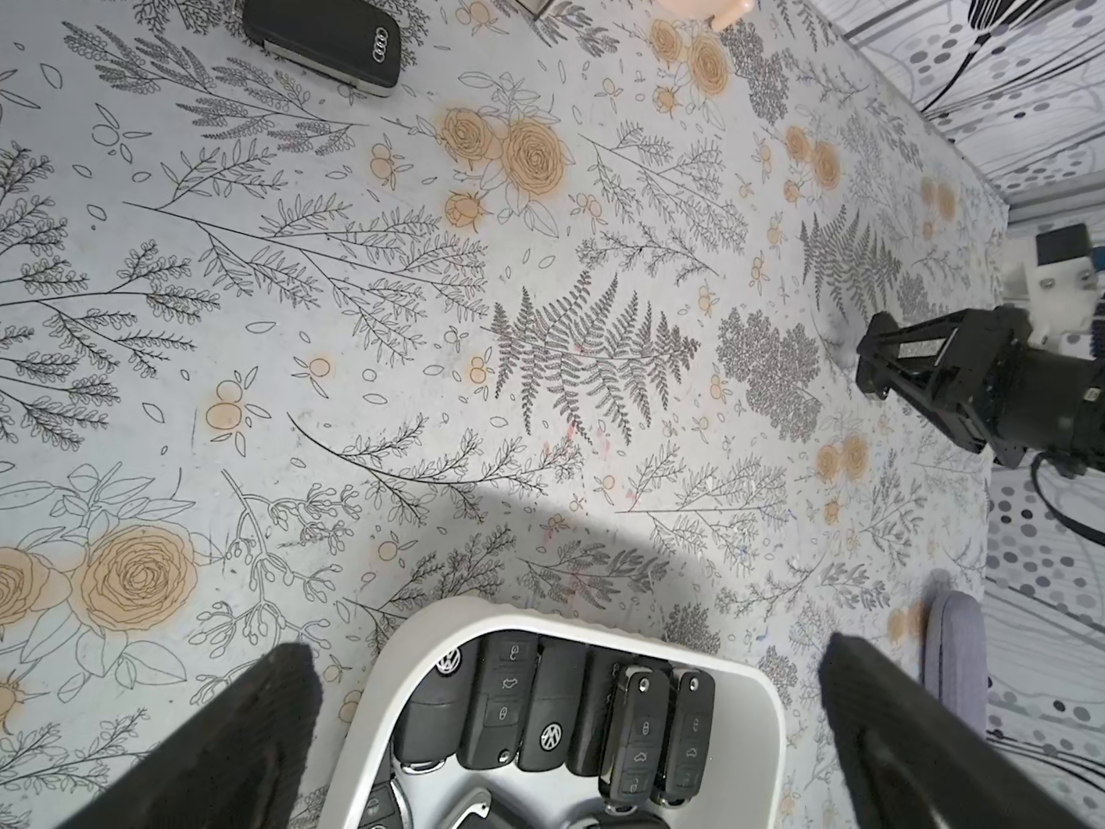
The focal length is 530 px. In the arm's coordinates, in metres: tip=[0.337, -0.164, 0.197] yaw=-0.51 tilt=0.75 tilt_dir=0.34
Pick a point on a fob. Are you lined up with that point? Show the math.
Fob: at (684, 755)
Where the gripper would land, going straight down: (358, 502)
Offset right in the image ≈ 0.177 m
Offset up in the image ≈ -0.148 m
Image right, in the arm's axes = (cos(yaw), sin(yaw)) = (cos(-0.51), sin(-0.51)) = (0.873, -0.488)
Image up, in the arm's axes = (-sin(yaw), cos(yaw)) = (0.488, 0.873)
Move = offset right × image right + offset up × image up = 0.177 × (0.873, -0.488) + (-0.148) × (0.488, 0.873) = (0.082, -0.216) m
New position = tip + move = (0.337, -0.164) + (0.082, -0.216) = (0.419, -0.380) m
Length of the move = √(0.082² + (-0.216)²) = 0.231 m
Lined up (within 0.02 m)? 0.231 ≥ 0.02, so no
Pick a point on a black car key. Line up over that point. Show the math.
Black car key: at (559, 670)
Where the gripper would land, going straight down: (358, 502)
Offset right in the image ≈ 0.103 m
Offset up in the image ≈ -0.091 m
Image right, in the arm's axes = (cos(yaw), sin(yaw)) = (cos(-0.51), sin(-0.51)) = (0.873, -0.488)
Image up, in the arm's axes = (-sin(yaw), cos(yaw)) = (0.488, 0.873)
Move = offset right × image right + offset up × image up = 0.103 × (0.873, -0.488) + (-0.091) × (0.488, 0.873) = (0.046, -0.130) m
New position = tip + move = (0.337, -0.164) + (0.046, -0.130) = (0.383, -0.294) m
Length of the move = √(0.046² + (-0.130)²) = 0.138 m
Lined up before the move (within 0.02 m)? 0.138 ≥ 0.02, so no
